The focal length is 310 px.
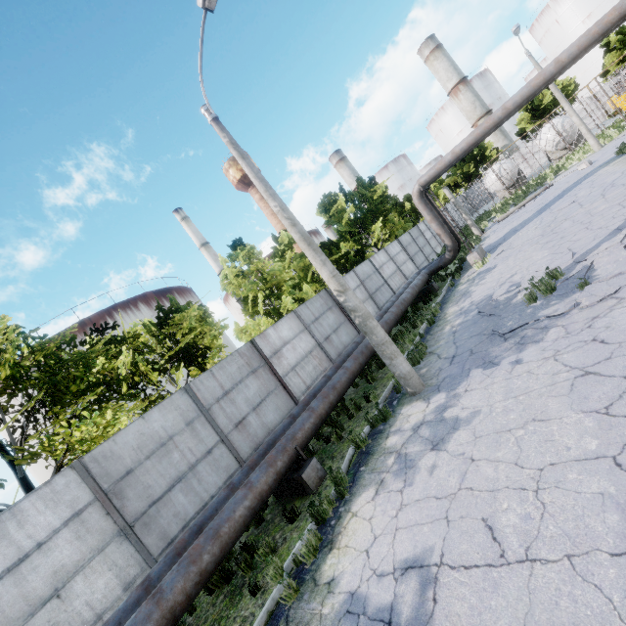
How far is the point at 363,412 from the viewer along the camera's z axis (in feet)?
29.8

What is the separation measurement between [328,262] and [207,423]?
5714mm

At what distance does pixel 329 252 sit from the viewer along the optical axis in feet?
72.2

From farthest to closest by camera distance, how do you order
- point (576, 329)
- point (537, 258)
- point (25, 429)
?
point (537, 258) → point (25, 429) → point (576, 329)

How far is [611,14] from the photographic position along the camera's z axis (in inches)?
431

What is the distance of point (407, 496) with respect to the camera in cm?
494

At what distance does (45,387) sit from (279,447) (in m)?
5.98

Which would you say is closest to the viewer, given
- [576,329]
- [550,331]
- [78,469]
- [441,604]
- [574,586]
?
[574,586]

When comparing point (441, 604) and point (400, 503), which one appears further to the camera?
point (400, 503)

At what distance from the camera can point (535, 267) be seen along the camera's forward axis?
400 inches

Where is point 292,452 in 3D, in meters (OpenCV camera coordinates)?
(-0.45, 3.10, 6.96)

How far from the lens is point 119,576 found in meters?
6.55

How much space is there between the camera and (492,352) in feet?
23.5

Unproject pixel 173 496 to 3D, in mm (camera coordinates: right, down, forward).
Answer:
(-3439, 4525, 7723)

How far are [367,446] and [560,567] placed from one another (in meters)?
4.49

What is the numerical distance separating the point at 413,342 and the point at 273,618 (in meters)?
8.08

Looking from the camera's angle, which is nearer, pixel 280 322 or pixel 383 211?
pixel 280 322

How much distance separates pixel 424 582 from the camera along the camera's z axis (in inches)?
141

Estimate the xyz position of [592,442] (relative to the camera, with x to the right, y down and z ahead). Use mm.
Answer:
(3309, 1536, 3709)

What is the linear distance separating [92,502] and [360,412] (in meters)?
6.76

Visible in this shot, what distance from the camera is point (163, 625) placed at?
14.6ft

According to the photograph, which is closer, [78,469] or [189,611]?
[189,611]

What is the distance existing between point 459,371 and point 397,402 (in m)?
1.74
